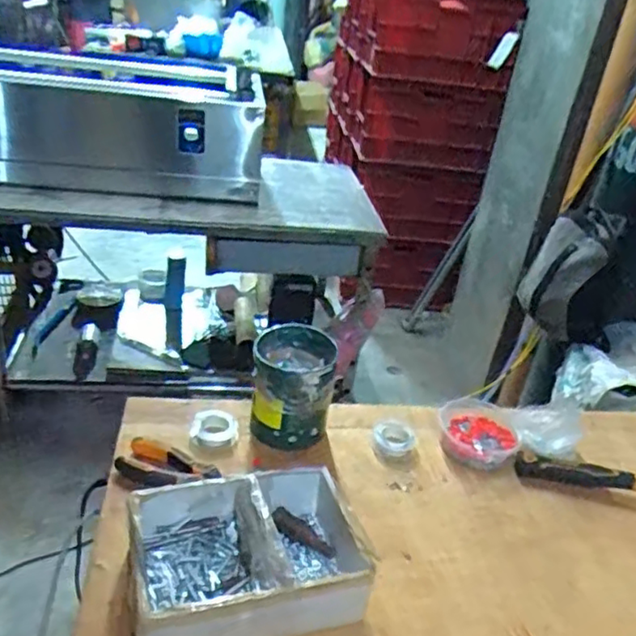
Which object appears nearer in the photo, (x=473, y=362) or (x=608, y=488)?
(x=608, y=488)

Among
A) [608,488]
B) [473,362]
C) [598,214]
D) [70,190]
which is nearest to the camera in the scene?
[608,488]

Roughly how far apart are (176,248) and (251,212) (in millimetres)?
979

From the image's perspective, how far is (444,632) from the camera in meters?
0.645

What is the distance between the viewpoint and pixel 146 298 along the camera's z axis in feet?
7.050

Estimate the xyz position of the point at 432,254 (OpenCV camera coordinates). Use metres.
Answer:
(0.502, -0.278, 2.787)

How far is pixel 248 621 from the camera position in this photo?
0.583 m

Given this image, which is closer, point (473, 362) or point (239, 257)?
point (239, 257)

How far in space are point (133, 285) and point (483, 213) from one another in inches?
50.38

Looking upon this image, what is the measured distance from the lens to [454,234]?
2716 mm

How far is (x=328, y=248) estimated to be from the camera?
175.2 centimetres

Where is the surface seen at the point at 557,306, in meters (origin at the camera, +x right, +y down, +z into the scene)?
(0.558, -0.027, 1.479)

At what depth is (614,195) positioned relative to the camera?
1.467m

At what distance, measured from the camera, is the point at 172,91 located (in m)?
1.661

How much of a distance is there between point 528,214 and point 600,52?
1.643ft

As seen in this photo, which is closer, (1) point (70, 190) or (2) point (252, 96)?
(1) point (70, 190)

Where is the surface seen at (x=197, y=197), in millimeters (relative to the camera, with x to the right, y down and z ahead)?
(-330, -330, 1733)

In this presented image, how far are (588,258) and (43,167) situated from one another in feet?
4.490

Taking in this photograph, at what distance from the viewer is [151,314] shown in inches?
80.73

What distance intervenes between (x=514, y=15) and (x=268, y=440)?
7.625 feet

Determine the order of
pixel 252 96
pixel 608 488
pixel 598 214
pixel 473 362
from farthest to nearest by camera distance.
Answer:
1. pixel 473 362
2. pixel 252 96
3. pixel 598 214
4. pixel 608 488

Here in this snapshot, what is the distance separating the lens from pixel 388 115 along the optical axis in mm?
2588

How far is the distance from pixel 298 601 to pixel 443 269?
2.165 m
